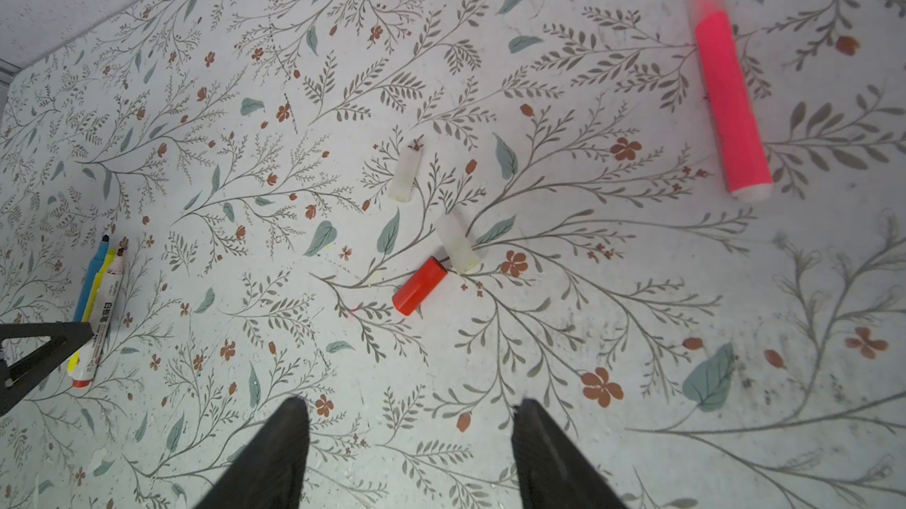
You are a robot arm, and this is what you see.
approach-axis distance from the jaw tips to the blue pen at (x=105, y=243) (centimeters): 27
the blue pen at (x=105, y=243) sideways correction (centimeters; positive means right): -33
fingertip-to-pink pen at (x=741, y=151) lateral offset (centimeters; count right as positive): 17
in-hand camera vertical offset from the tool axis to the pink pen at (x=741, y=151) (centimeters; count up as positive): 4
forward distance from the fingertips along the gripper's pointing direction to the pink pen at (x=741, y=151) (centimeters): 11
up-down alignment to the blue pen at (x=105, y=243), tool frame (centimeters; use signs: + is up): -11
